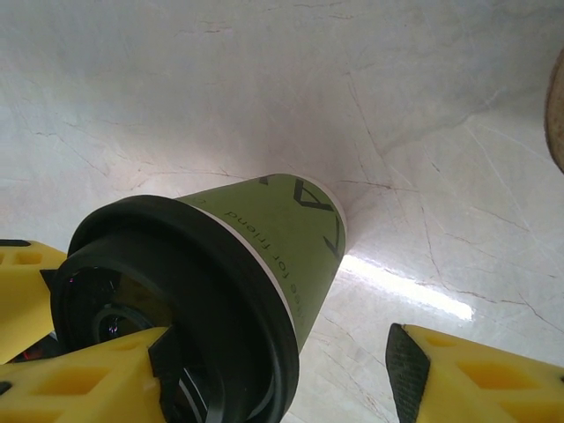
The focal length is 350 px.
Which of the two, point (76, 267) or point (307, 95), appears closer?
point (76, 267)

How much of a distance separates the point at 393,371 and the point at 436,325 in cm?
10.9

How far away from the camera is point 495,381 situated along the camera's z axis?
0.07m

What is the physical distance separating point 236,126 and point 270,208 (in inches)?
3.60

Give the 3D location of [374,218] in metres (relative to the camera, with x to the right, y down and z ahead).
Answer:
(0.050, 0.003, 0.179)

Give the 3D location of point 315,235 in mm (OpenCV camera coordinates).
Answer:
(14, 9, 134)

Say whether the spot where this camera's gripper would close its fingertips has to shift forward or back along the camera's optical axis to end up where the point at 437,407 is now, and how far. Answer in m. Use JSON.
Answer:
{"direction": "back", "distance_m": 0.028}

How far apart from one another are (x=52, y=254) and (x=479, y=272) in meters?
0.20

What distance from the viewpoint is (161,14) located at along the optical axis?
0.651ft

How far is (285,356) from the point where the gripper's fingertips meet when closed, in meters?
0.004

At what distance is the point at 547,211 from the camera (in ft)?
0.47

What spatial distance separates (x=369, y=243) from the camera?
185mm

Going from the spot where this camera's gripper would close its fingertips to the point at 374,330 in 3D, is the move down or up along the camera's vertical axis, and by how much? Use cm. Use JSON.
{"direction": "down", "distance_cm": 3.3}

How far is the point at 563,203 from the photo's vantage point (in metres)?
0.14

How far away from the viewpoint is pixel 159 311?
3.61 inches

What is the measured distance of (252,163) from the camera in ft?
0.66

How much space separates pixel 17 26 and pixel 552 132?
338 mm

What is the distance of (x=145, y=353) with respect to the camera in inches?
2.92

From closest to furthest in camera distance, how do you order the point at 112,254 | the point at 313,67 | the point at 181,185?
the point at 112,254
the point at 313,67
the point at 181,185

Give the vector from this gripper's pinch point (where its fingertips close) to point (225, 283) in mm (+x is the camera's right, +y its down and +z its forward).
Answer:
(-16, -16, 1)

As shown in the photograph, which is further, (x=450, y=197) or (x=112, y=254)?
(x=450, y=197)

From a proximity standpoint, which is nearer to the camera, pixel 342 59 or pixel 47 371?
pixel 47 371

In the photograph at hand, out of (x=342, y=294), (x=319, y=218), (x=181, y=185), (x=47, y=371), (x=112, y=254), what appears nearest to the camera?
(x=47, y=371)

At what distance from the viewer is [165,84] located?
21.3cm

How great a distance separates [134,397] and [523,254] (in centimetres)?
16.3

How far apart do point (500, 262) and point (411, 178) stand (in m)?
0.06

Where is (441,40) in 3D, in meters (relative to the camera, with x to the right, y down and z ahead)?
(0.068, -0.071, 0.142)
